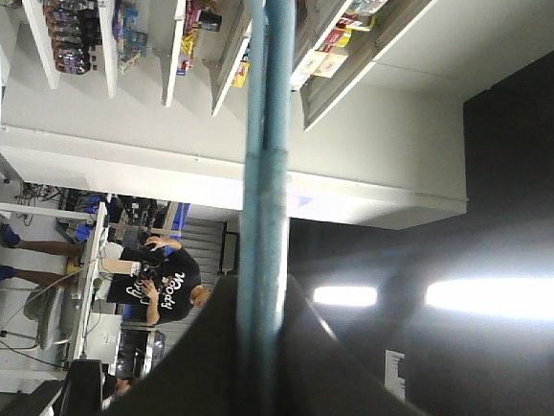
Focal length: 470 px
Q1. From this vantage point, how far off is the point at 153,20 in m?
A1. 2.47

Q2. What's the depth to the handle seen at 266,125 in m?
A2. 0.09

Q3. Estimate the camera's range to the point at 287,64. I need it in m.
A3. 0.09

Q4. I want the depth gap: how far behind the point at 320,359 is the point at 464,58 in m?
A4. 2.83

Q5. Is the point at 287,328 more in the foreground than the point at 494,41? (yes/no)
A5. Yes.

Q6. Tell me how far into the scene the point at 90,73 sits, measured from the camera. I need it in m.
A6. 2.74

Q7. Find the real distance, not the image one, between the point at 320,359 and the handle seen at 266,125. I need it in m.
A7. 0.04

